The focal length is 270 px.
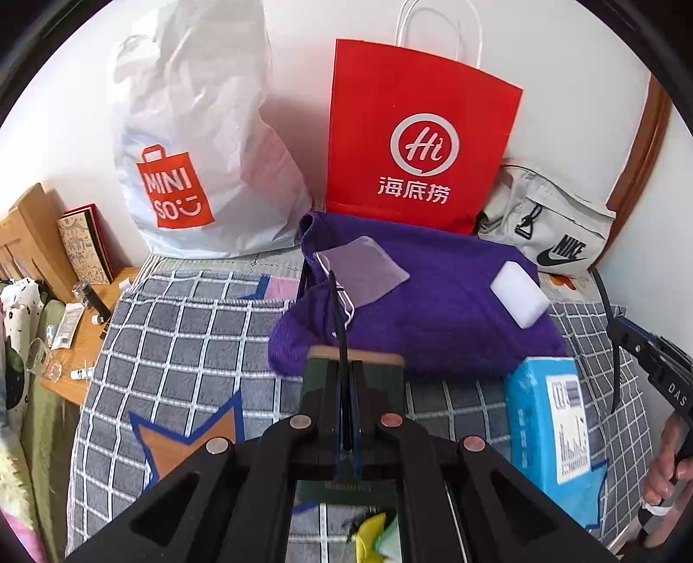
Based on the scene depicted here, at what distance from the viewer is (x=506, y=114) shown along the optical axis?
0.706 ft

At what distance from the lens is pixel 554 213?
310 mm

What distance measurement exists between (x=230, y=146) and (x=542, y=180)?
42.0cm

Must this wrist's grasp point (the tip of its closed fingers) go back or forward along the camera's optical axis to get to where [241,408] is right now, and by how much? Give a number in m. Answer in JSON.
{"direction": "forward", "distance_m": 0.092}

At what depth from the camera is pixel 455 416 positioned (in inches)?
9.25

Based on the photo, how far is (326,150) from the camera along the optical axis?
37.0 centimetres

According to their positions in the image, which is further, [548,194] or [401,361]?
[548,194]

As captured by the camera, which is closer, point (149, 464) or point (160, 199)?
point (149, 464)

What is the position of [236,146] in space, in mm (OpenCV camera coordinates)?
(-94, -137, 194)

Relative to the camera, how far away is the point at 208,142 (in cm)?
18.2

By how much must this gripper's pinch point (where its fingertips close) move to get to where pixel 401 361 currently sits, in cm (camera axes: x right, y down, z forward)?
(4.7, 1.3, 7.4)

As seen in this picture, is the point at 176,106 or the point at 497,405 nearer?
the point at 176,106

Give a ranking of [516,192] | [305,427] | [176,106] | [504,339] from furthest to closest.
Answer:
[516,192] → [504,339] → [176,106] → [305,427]

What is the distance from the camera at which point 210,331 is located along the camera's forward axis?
266mm

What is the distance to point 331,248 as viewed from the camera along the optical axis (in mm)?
323

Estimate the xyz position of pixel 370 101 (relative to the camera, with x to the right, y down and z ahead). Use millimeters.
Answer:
(31, -216, 229)

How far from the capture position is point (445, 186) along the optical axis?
0.31 m

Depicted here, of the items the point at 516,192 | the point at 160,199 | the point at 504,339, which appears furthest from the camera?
the point at 516,192

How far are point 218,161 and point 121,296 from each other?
0.23 m

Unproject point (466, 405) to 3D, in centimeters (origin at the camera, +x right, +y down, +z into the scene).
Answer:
(13.0, 10.9, 24.2)

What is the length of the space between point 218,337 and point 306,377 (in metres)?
0.13

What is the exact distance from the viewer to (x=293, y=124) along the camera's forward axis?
13.21 inches

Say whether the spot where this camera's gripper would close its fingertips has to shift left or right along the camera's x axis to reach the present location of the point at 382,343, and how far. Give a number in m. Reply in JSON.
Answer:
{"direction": "right", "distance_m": 0.042}

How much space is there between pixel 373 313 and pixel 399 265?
0.09m

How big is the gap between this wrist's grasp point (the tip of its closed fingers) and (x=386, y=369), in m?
0.08

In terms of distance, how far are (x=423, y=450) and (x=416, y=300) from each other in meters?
0.27

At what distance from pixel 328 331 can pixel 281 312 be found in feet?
0.20
